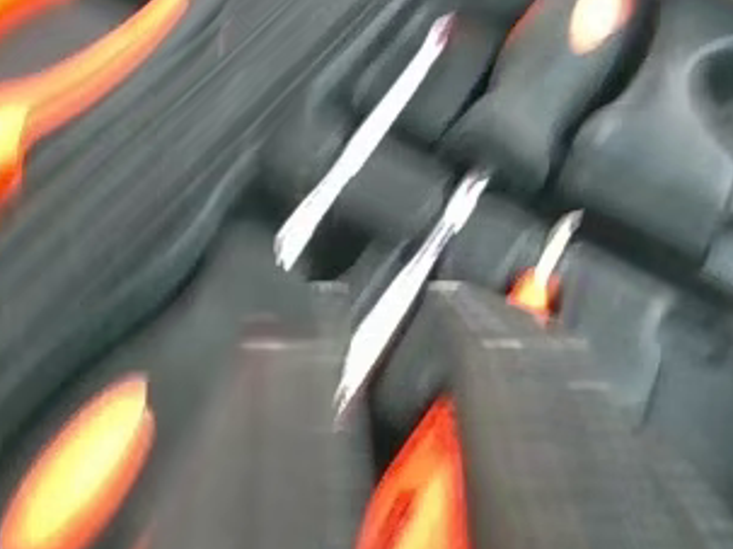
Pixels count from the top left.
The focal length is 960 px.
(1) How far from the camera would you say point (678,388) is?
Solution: approx. 0.177m
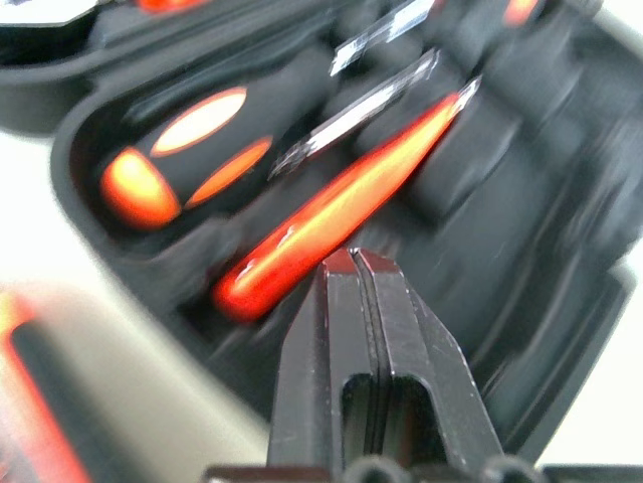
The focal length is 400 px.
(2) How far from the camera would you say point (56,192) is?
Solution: approx. 0.086m
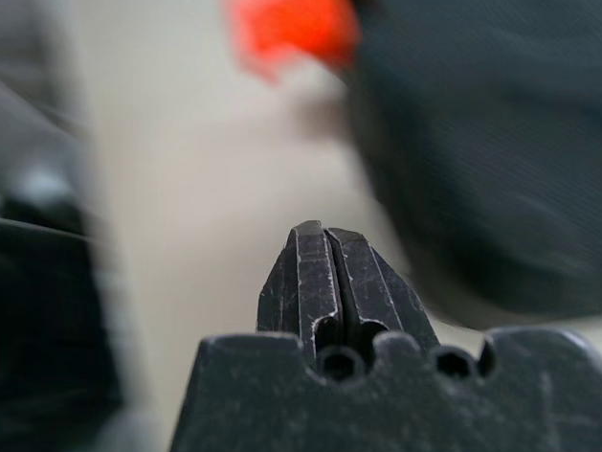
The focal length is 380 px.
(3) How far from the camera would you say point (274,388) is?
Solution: approx. 0.053m
